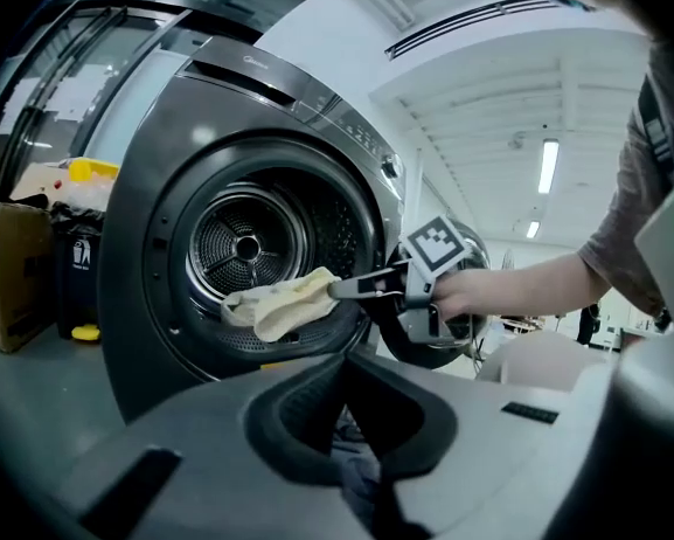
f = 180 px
1. Distance of point (183, 208) from the lens? A rough figure will do. Say it as you would aloud.
Eighteen centimetres.
2. What's nearer the camera in this picture, point (411, 175) or point (325, 300)?
Point (325, 300).
3. distance from camera to point (268, 124)? A rough figure will do. Say it as you would aloud.
Twenty-one centimetres.
4. Nearer to camera: point (213, 221), or point (278, 132)?
Point (278, 132).
5. Give me the depth of point (358, 196). A rough figure will do. Say it as you would aloud.
Thirty-seven centimetres.
6. What's the 3D distance point (278, 132) to point (213, 221)? A rough figure will do. Say it as you would aloud.
Fifty-one centimetres.
